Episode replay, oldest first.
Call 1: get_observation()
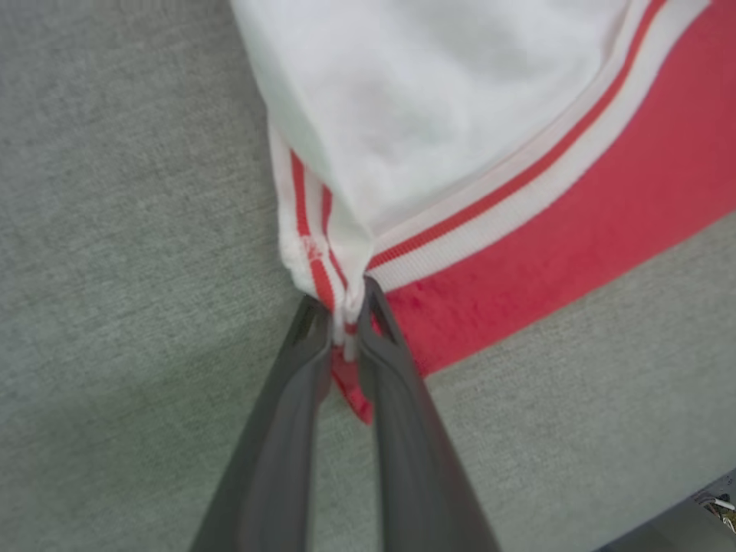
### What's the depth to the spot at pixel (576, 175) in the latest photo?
Relative to the camera, the spot at pixel (576, 175) in the latest photo sits at a depth of 105 mm.

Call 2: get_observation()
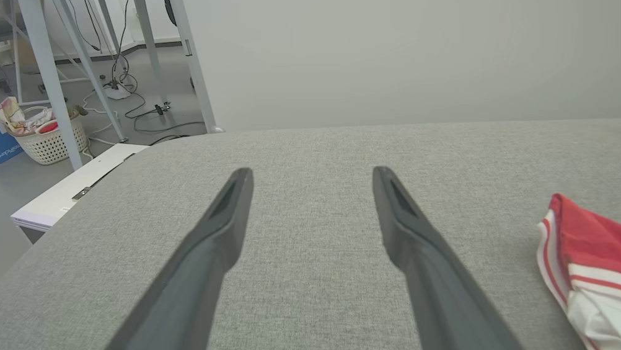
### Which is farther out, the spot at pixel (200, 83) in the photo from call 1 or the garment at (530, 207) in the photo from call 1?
Between the spot at pixel (200, 83) in the photo from call 1 and the garment at (530, 207) in the photo from call 1, the greater distance from the camera belongs to the garment at (530, 207) in the photo from call 1.

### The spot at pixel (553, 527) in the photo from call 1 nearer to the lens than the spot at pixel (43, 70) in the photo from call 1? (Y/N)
N

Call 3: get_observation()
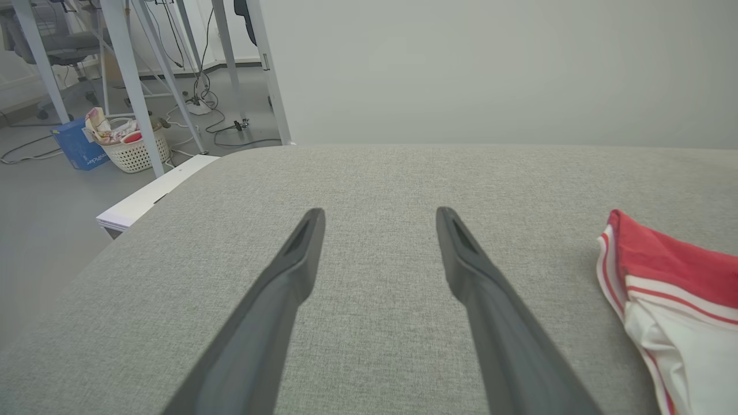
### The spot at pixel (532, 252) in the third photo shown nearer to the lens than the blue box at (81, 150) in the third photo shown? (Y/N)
Y

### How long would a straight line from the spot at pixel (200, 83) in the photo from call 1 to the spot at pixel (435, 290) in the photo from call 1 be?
distance from the spot at pixel (200, 83) in the photo from call 1 to the spot at pixel (435, 290) in the photo from call 1 is roughly 78 mm

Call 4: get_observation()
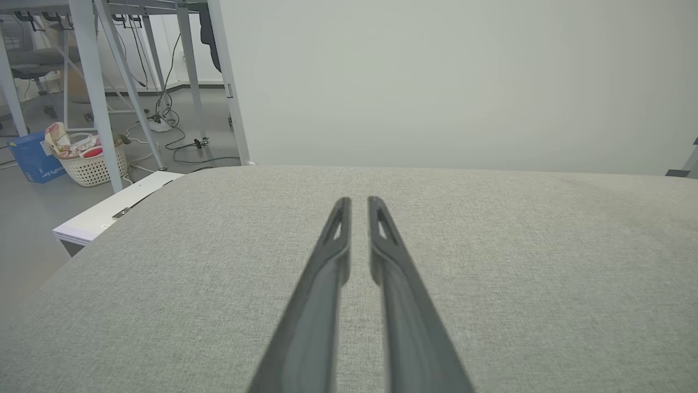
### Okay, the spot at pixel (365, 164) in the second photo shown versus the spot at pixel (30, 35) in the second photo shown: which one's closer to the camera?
From the camera's viewpoint, the closer of the spot at pixel (365, 164) in the second photo shown and the spot at pixel (30, 35) in the second photo shown is the spot at pixel (365, 164) in the second photo shown.

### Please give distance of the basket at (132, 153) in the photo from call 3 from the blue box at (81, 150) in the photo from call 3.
Between the basket at (132, 153) in the photo from call 3 and the blue box at (81, 150) in the photo from call 3, the distance is 295 mm.

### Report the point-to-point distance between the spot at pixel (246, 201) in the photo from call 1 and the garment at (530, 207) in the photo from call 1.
Between the spot at pixel (246, 201) in the photo from call 1 and the garment at (530, 207) in the photo from call 1, the distance is 74 mm.

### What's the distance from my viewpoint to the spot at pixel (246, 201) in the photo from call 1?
The spot at pixel (246, 201) in the photo from call 1 lies at roughly 88 mm from the camera.

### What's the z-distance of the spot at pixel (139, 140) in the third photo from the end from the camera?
Relative to the camera, the spot at pixel (139, 140) in the third photo from the end sits at a depth of 1291 mm.

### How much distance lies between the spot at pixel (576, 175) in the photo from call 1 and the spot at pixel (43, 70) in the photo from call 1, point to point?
The spot at pixel (576, 175) in the photo from call 1 and the spot at pixel (43, 70) in the photo from call 1 are 133 mm apart.

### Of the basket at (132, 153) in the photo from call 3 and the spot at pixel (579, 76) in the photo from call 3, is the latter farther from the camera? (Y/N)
N

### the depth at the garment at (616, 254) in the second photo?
Looking through the camera, the garment at (616, 254) in the second photo is about 197 mm away.

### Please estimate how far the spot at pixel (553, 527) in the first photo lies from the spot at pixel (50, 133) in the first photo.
Between the spot at pixel (553, 527) in the first photo and the spot at pixel (50, 133) in the first photo, the distance is 204 mm.

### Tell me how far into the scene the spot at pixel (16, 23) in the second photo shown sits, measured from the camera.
The camera sees the spot at pixel (16, 23) in the second photo shown at a depth of 1686 mm.

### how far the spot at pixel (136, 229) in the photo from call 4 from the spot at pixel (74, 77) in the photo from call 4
The segment joining the spot at pixel (136, 229) in the photo from call 4 and the spot at pixel (74, 77) in the photo from call 4 has a length of 2457 mm.

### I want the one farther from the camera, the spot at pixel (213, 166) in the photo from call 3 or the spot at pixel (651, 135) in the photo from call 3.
Depth comparison of the spot at pixel (213, 166) in the photo from call 3 and the spot at pixel (651, 135) in the photo from call 3: the farther is the spot at pixel (651, 135) in the photo from call 3.

